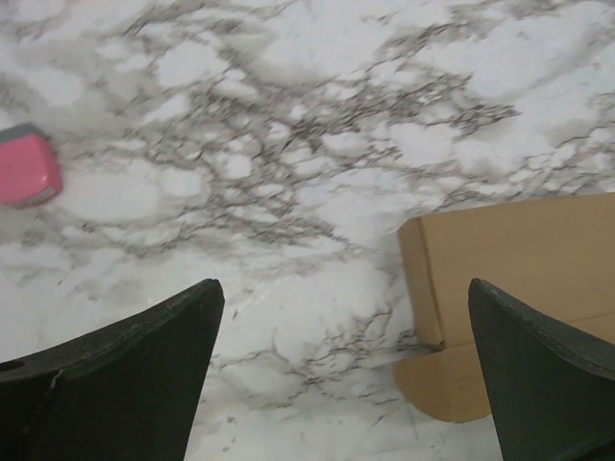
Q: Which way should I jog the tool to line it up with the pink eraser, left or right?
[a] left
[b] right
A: a
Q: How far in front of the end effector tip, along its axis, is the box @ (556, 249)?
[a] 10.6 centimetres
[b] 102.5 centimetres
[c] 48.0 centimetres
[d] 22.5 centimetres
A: a
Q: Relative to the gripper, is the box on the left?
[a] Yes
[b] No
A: b
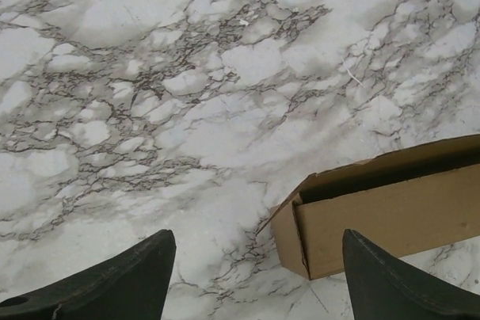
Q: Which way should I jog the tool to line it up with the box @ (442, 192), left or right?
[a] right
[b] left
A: a
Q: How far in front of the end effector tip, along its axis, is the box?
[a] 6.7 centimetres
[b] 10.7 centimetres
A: a
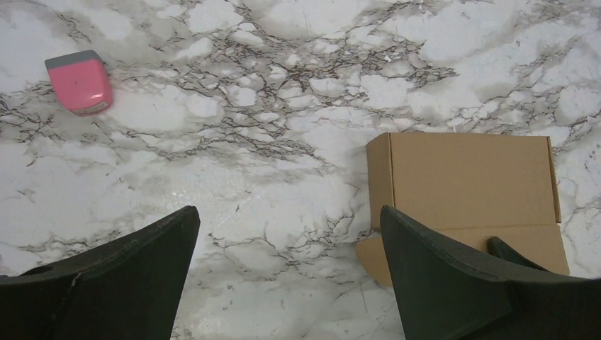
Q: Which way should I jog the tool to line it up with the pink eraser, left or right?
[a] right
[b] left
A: b
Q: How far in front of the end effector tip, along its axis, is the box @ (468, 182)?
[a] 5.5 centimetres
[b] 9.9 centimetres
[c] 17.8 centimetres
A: b
